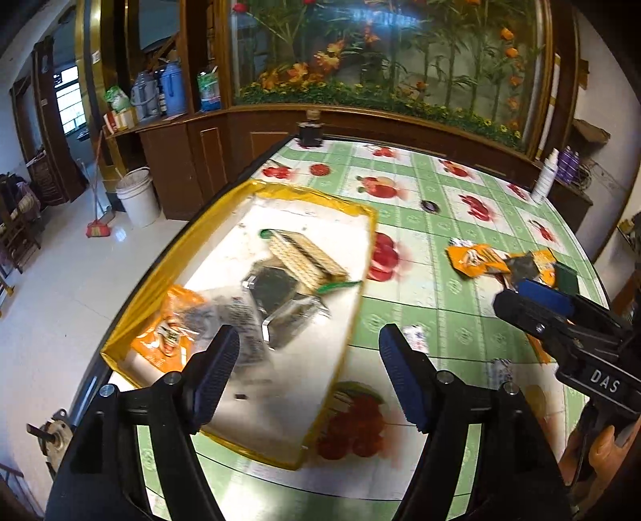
Q1. what is distance of the cracker packet near (307,257) to the camera
Answer in a sentence.
A1. From the viewpoint of this photo, the cracker packet near (307,257) is 240 mm away.

Q2. Looking at this photo, what's the depth of the orange snack bag near (168,333)? Answer in a sentence.
A2. From where the picture was taken, the orange snack bag near (168,333) is about 199 mm away.

Q3. Please identify which of the worktop near (440,209) and pixel (331,307) is nearest the camera. Answer in a sentence.
A3. Between pixel (331,307) and the worktop near (440,209), the nearer to the camera turns out to be pixel (331,307).

